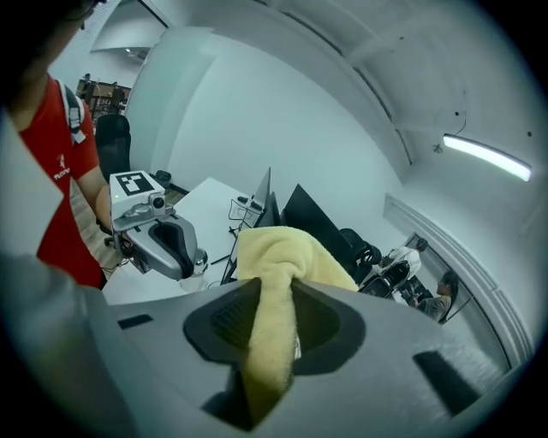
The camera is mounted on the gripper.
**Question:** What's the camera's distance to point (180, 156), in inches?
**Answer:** The camera sees point (180, 156) at a depth of 65.2 inches.

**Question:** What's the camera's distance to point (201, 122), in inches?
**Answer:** The camera sees point (201, 122) at a depth of 58.9 inches.

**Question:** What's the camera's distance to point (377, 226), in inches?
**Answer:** The camera sees point (377, 226) at a depth of 108.0 inches.

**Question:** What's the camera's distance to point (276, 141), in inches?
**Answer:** The camera sees point (276, 141) at a depth of 68.9 inches.

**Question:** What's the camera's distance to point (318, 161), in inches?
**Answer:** The camera sees point (318, 161) at a depth of 76.2 inches.

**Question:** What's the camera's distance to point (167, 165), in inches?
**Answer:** The camera sees point (167, 165) at a depth of 66.0 inches.

